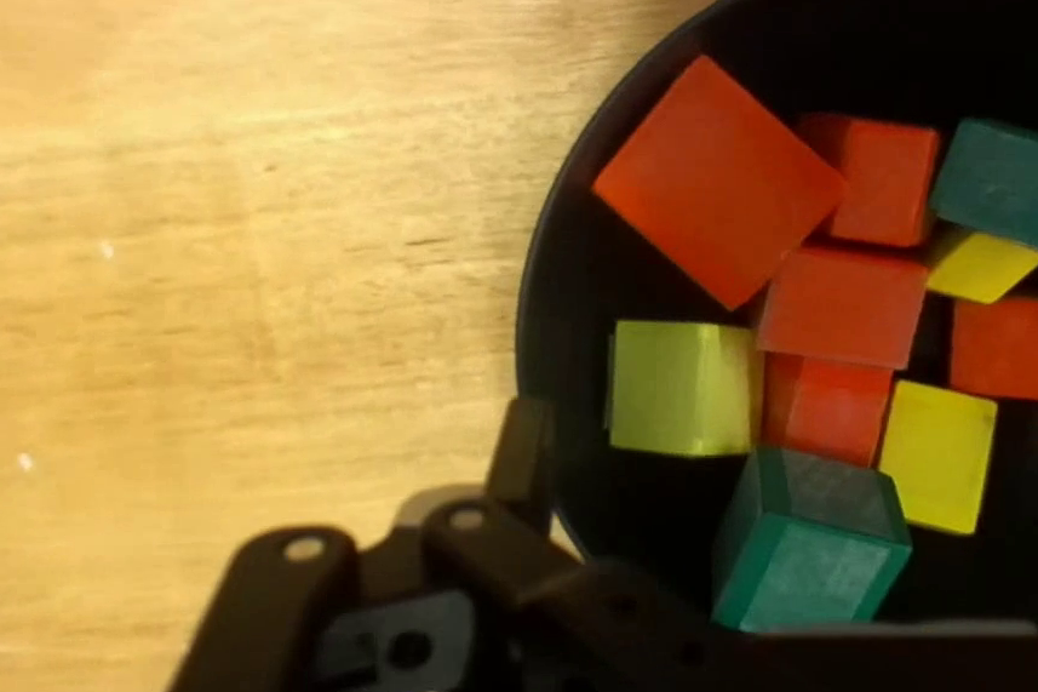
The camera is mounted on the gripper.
Edge to edge, how wide is the big red block located at (720, 183)?
about 4.6 centimeters

Determine the distance from the green block located at (1020, 183) to the big red block located at (720, 183).
about 7.0 centimeters

Depth estimate for the big red block located at (720, 183), please.
about 20.6 centimeters

